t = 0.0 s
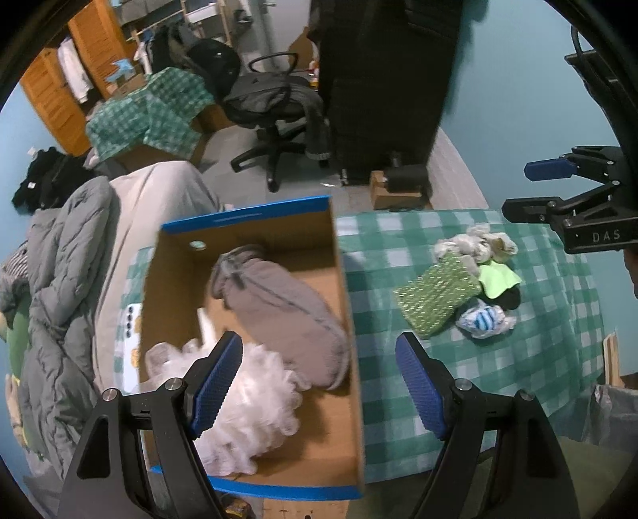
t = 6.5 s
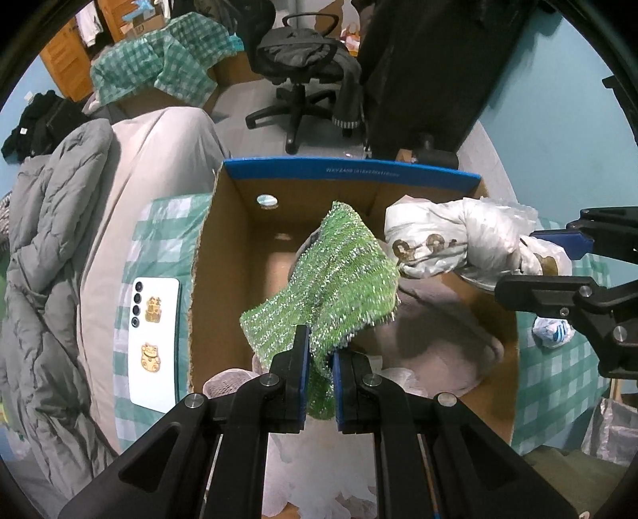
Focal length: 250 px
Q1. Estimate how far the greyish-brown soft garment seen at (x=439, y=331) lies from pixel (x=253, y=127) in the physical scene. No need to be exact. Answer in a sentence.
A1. The direct distance between pixel (x=253, y=127) and the greyish-brown soft garment seen at (x=439, y=331) works out to 145 centimeters.

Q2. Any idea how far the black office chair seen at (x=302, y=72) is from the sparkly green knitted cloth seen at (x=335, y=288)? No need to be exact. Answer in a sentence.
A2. Measured in 3D, the distance from the black office chair seen at (x=302, y=72) to the sparkly green knitted cloth seen at (x=335, y=288) is 99 centimeters.

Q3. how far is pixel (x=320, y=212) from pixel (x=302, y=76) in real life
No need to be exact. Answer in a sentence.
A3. A string stretched from pixel (x=302, y=76) to pixel (x=320, y=212) would measure 87 centimeters.

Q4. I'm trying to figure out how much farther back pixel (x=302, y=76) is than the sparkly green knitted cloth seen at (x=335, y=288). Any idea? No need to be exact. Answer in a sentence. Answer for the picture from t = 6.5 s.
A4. The depth gap between the sparkly green knitted cloth seen at (x=335, y=288) and the farther pixel (x=302, y=76) is 64 centimeters.

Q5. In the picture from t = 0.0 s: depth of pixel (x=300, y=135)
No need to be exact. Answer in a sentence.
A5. Relative to the camera, pixel (x=300, y=135) sits at a depth of 146 centimeters.

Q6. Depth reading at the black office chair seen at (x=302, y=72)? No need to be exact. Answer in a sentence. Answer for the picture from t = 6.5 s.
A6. The distance between the camera and the black office chair seen at (x=302, y=72) comes out to 73 centimeters.

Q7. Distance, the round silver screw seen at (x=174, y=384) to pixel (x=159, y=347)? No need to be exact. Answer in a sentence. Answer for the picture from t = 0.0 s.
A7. The actual distance between the round silver screw seen at (x=174, y=384) and pixel (x=159, y=347) is close to 19 centimeters.

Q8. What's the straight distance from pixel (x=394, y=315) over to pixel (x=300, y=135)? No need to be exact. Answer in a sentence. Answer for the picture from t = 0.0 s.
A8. Taking depth into account, pixel (x=394, y=315) and pixel (x=300, y=135) are 151 centimeters apart.

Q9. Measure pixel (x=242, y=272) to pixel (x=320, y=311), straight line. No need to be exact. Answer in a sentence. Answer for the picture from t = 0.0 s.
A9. The distance of pixel (x=242, y=272) from pixel (x=320, y=311) is about 12 centimeters.

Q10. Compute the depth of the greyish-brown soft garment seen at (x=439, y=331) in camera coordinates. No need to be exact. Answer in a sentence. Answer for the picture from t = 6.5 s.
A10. Looking through the camera, the greyish-brown soft garment seen at (x=439, y=331) is about 18 centimeters away.

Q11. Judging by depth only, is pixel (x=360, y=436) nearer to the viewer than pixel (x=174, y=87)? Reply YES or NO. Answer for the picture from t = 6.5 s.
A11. YES.

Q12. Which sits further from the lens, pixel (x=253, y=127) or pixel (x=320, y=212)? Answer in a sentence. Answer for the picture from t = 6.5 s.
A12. As for pixel (x=320, y=212) and pixel (x=253, y=127), the farther away is pixel (x=253, y=127).

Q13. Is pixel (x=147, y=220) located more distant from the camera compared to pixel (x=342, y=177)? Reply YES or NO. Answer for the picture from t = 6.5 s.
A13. YES.

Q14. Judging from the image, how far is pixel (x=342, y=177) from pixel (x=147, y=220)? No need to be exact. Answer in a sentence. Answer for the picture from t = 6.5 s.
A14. The actual distance between pixel (x=342, y=177) and pixel (x=147, y=220) is close to 27 centimeters.

